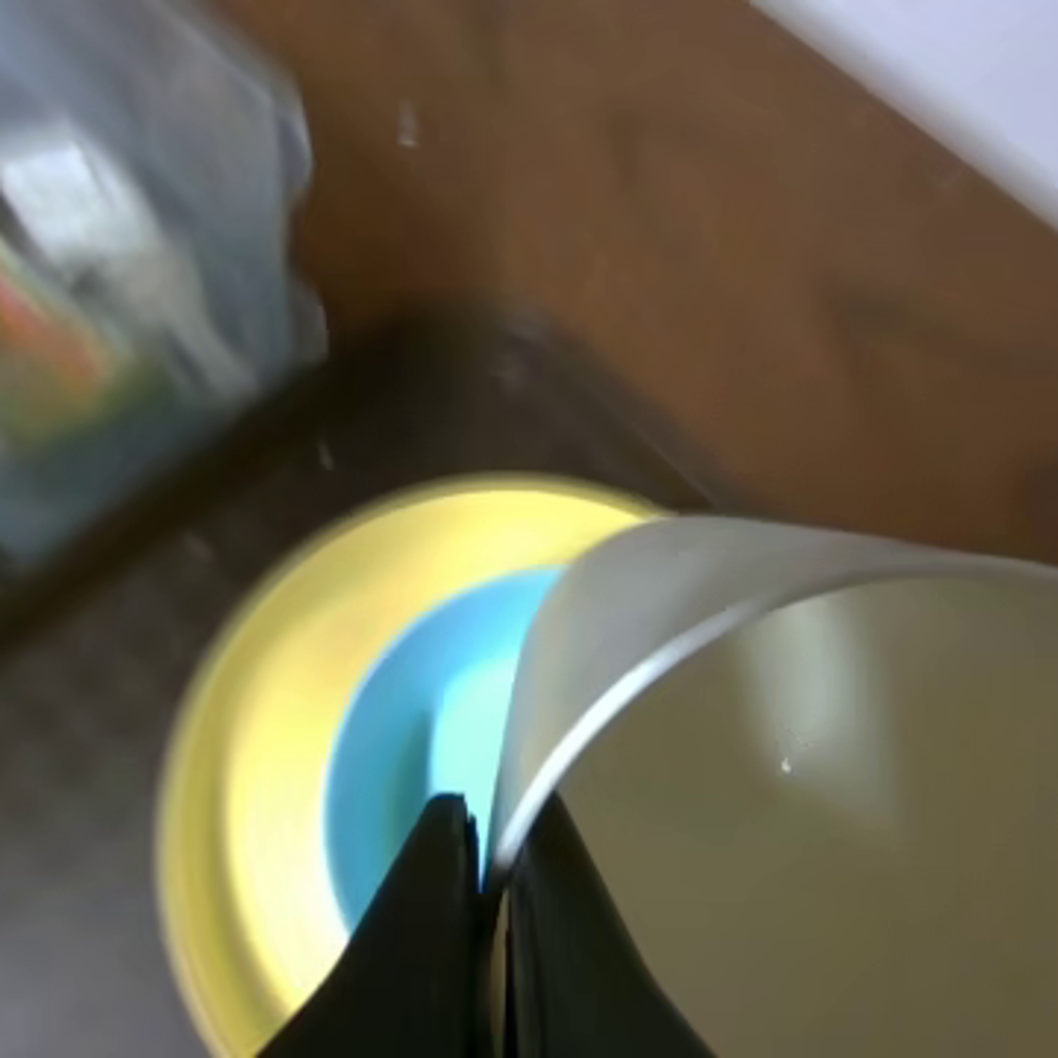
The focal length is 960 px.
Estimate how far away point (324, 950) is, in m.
0.25
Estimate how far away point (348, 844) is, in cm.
22.4
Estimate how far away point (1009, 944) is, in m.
0.12
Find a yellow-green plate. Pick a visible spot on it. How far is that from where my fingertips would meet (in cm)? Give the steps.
Where the fingertips would meet: pixel (479, 875), depth ≈ 9.5 cm
Yellow-green plate: pixel (468, 530), depth ≈ 28.4 cm
Forward = object depth - fingertip depth = 28.4 - 9.5 = 18.9 cm
Right of the fingertips ≈ -0.4 cm
Down from the fingertips ≈ -3.3 cm
Total distance = √(forward² + right² + down²) = √(18.9² + (-0.4)² + (-3.3)²) = 19.2 cm
